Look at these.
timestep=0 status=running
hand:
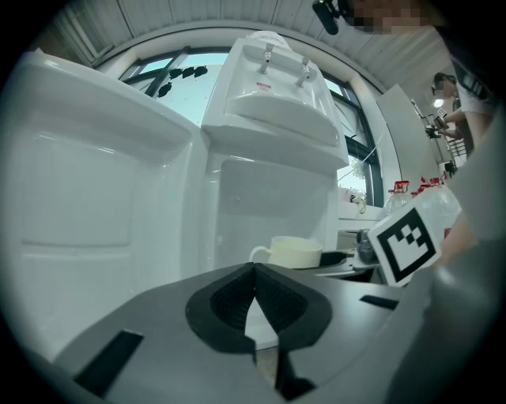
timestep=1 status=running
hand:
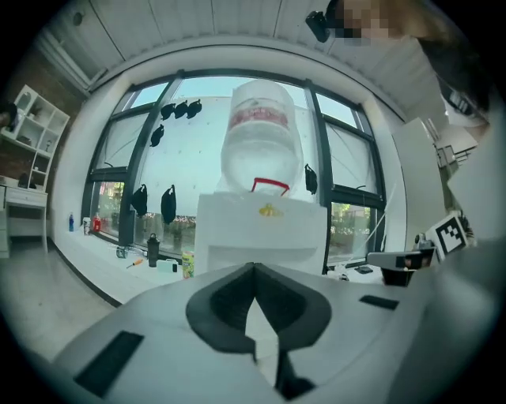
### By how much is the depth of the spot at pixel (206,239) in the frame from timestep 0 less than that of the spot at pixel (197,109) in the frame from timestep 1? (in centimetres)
79.8

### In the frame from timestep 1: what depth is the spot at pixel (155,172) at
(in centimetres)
88.6

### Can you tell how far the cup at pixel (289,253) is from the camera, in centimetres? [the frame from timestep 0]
14.5

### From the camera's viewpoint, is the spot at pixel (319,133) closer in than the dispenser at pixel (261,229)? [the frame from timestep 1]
no

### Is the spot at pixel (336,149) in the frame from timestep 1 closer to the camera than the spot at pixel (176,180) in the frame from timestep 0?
no

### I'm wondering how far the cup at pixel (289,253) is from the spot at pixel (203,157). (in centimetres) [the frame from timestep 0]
17.9

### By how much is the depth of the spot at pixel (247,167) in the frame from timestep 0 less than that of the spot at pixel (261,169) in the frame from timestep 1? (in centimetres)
8.6

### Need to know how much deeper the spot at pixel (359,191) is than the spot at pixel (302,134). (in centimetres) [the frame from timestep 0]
83.3

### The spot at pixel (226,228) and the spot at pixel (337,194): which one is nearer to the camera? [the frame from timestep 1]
spot at pixel (226,228)

